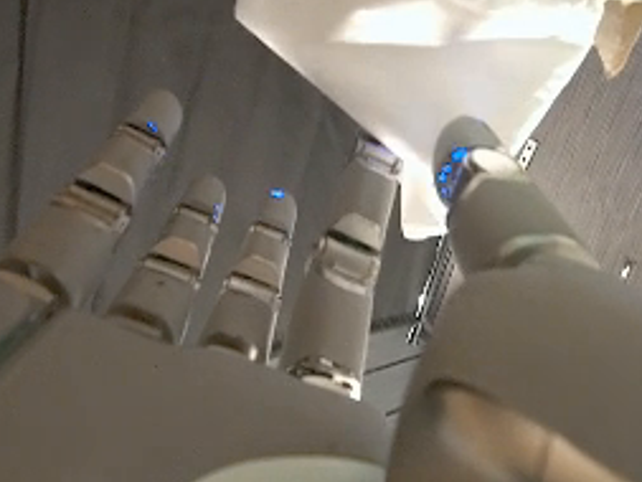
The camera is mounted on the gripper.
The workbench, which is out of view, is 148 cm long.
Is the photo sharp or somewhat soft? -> It is somewhat soft, with fine details a little blurred.
Which is the more faraway one, the surface at (x=247, y=77) or the surface at (x=346, y=145)? -> surface at (x=346, y=145)
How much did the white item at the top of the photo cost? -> I can't tell its price from the photo.
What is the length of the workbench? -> 148 cm
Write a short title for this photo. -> Robot hand pinching white material
camera to the tissue at (x=419, y=24) distance pls
In mm, please. A rough figure will do. Number only. -> 122
